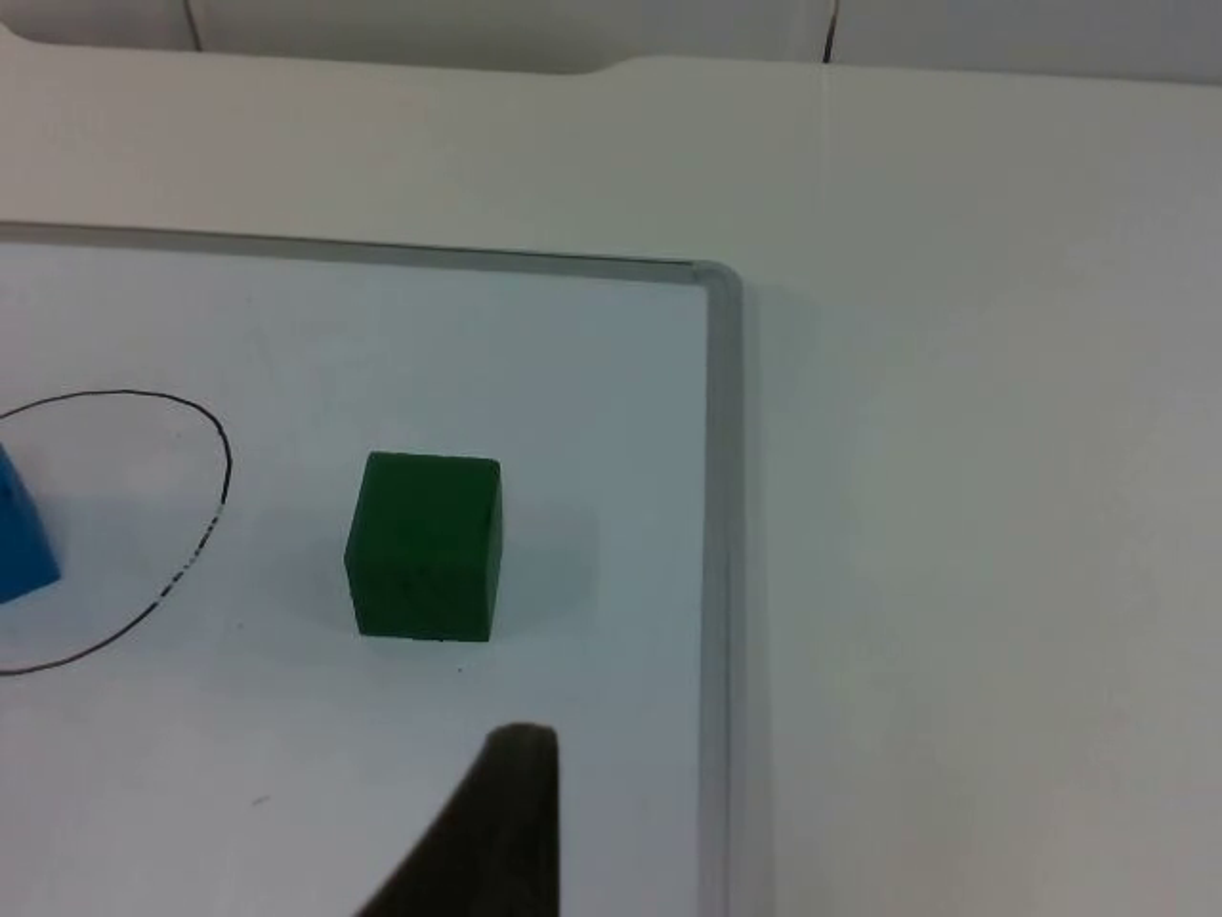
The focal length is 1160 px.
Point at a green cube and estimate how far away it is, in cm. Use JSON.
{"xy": [424, 545], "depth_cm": 39.8}
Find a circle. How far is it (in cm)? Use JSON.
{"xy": [222, 469], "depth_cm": 48.8}
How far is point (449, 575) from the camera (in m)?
0.399
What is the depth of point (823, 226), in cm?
60.9
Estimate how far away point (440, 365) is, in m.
0.531
